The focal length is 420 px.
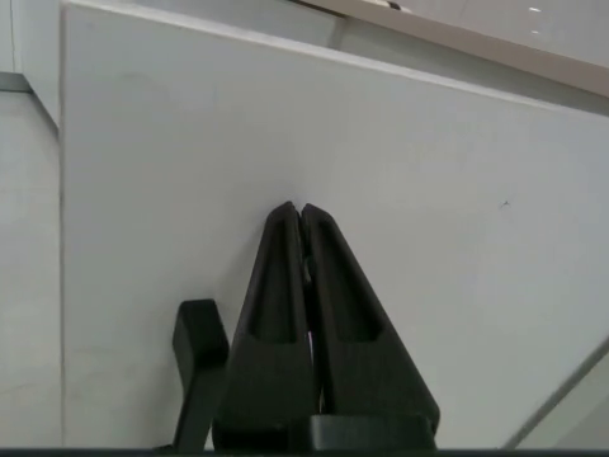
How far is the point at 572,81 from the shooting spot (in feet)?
1.14

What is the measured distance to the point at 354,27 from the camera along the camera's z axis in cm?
51.9

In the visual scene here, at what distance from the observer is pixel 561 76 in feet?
1.15

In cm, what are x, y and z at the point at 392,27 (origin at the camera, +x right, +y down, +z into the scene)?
(9.6, -21.9, 46.1)

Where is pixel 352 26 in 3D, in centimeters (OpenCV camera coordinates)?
(5.9, -25.1, 52.2)

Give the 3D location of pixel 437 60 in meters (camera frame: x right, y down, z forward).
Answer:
(0.137, -0.174, 0.441)

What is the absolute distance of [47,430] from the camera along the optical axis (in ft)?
2.18

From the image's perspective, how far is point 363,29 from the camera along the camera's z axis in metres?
0.51

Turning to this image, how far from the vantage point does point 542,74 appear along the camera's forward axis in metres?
0.36

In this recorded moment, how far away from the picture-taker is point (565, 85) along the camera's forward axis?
1.166 ft

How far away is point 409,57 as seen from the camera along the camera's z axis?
0.47m

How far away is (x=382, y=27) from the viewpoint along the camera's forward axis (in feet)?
1.60
